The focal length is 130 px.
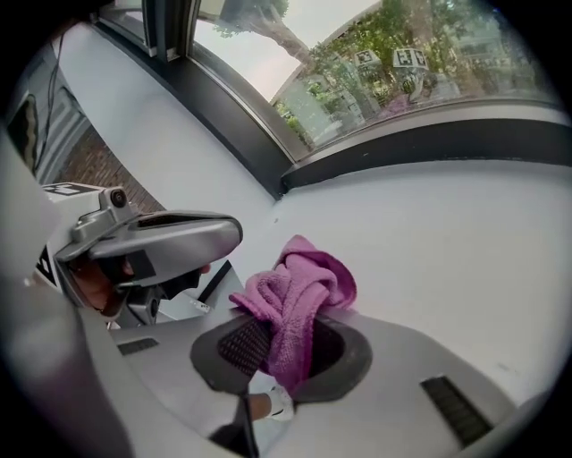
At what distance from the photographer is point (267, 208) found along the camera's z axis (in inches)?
17.41

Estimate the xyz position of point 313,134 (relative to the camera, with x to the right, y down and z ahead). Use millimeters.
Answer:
(77, -283, 337)

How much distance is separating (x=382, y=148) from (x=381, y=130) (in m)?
0.040

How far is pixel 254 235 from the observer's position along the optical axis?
0.382 meters

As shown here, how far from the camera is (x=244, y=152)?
0.337 meters

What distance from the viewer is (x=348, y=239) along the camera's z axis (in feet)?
0.516

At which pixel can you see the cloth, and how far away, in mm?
[299, 291], 85 mm

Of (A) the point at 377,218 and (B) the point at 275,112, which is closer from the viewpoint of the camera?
(A) the point at 377,218

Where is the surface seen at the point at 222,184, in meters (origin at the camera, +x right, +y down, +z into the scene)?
(-0.187, -0.140, 0.363)

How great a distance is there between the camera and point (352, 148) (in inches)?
7.73

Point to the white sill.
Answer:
(447,233)

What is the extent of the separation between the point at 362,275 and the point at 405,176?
0.498 ft

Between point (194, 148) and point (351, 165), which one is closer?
point (351, 165)

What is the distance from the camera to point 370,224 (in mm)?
146

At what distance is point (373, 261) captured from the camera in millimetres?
119

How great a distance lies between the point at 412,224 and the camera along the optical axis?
0.107m

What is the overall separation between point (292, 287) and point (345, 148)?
24.5cm

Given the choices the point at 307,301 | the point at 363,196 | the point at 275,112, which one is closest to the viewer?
the point at 307,301

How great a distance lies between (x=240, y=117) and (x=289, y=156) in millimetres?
192
